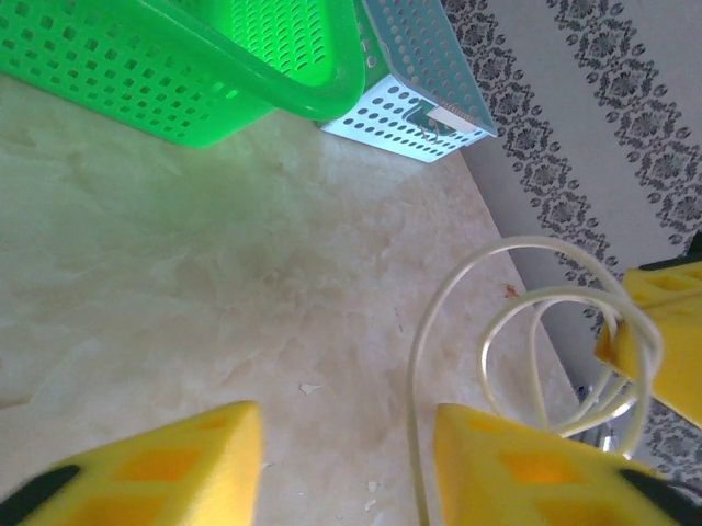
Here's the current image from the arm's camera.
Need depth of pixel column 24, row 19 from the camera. About 15.3 cm from the camera.
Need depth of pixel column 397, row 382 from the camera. About 31.1 cm from the camera.
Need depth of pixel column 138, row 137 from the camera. About 23.0 cm from the camera.
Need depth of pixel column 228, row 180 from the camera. About 26.5 cm from the camera.
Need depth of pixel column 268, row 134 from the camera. About 31.1 cm from the camera.
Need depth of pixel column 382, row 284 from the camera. About 34.4 cm from the camera.
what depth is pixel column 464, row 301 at 43.9 cm, roughly.
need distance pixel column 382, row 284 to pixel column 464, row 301 I get 13.4 cm.
